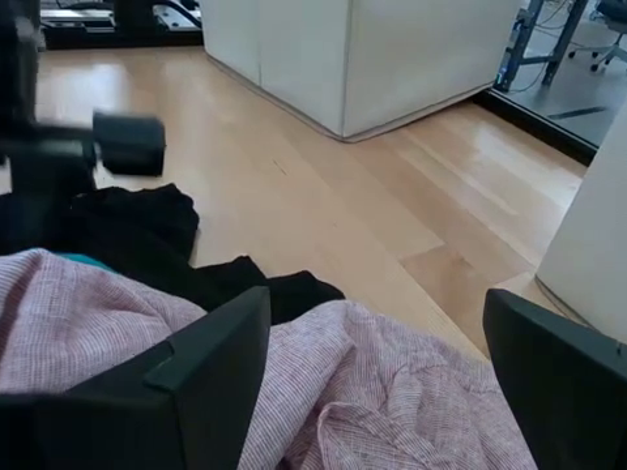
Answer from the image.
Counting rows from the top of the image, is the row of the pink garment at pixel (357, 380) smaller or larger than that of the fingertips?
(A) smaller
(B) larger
B
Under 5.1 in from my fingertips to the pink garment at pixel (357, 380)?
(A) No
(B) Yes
B
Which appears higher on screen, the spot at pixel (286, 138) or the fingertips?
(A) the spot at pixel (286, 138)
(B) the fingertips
A
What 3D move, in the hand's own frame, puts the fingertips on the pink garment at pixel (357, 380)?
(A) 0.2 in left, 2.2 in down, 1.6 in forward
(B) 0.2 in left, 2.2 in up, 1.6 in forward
A
